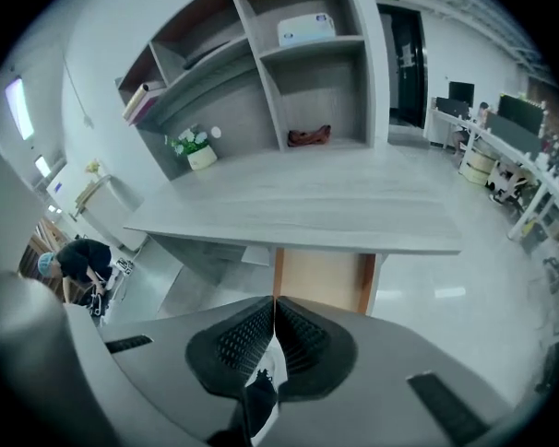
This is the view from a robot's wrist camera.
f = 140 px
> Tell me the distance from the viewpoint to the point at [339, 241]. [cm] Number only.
15.2
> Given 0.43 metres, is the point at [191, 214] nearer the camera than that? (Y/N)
Y.
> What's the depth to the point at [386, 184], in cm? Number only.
19.9
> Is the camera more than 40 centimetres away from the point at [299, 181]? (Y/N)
N.
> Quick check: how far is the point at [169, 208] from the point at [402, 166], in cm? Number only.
59.2
